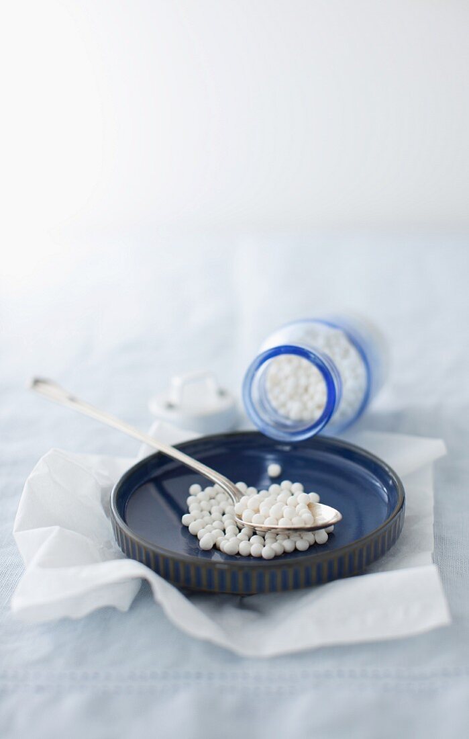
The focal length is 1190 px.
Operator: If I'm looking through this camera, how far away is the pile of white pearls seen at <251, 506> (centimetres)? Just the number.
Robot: 51.7
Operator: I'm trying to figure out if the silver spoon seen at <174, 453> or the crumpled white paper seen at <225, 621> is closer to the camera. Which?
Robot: crumpled white paper
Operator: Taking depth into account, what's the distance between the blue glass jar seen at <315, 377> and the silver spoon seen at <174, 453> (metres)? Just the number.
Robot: 0.099
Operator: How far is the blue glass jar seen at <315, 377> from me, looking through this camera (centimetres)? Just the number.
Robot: 61.9
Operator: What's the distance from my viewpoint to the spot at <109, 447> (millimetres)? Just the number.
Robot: 651
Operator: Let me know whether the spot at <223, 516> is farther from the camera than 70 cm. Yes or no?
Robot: No.
